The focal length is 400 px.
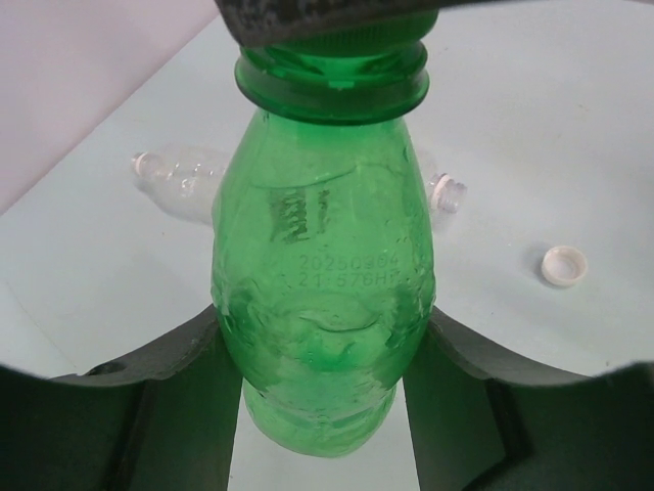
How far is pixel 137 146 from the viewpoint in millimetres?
518

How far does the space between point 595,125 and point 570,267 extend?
0.156 meters

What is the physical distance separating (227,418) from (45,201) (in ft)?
1.783

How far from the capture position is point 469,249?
0.351m

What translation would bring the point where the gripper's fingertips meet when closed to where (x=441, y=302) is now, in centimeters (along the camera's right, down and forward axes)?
(9.6, 2.8, 18.6)

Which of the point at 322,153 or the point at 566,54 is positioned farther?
the point at 566,54

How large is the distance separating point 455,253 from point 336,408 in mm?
271

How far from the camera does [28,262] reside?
18.61 inches

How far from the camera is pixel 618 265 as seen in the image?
1.037 feet

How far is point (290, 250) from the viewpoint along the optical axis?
3.37 inches

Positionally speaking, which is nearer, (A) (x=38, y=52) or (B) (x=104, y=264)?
(B) (x=104, y=264)

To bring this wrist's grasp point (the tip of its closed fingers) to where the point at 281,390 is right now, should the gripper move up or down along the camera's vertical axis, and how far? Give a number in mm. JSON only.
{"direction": "down", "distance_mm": 19}

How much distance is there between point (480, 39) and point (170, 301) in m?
0.452

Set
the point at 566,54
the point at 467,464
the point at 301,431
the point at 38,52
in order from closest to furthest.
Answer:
the point at 467,464, the point at 301,431, the point at 566,54, the point at 38,52

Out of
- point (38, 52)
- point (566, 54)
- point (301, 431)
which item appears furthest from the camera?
point (38, 52)

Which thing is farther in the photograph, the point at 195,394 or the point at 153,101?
the point at 153,101

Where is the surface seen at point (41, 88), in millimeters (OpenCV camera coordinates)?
(-362, -200, 495)

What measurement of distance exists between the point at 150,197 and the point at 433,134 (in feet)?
1.078

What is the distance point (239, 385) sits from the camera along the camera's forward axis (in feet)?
0.396

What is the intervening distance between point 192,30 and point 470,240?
0.529m

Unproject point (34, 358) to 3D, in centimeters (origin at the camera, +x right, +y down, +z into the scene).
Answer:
(-30.6, 11.4, 40.9)

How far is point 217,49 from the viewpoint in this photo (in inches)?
22.53

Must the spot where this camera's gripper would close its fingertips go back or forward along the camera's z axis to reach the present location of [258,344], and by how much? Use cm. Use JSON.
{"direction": "back", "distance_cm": 5.3}

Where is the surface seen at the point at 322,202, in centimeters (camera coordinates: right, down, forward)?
(-0.2, -1.0, 8.2)

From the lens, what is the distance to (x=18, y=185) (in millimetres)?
530

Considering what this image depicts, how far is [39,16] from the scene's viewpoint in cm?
46.0

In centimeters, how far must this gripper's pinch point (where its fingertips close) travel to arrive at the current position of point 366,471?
20.7
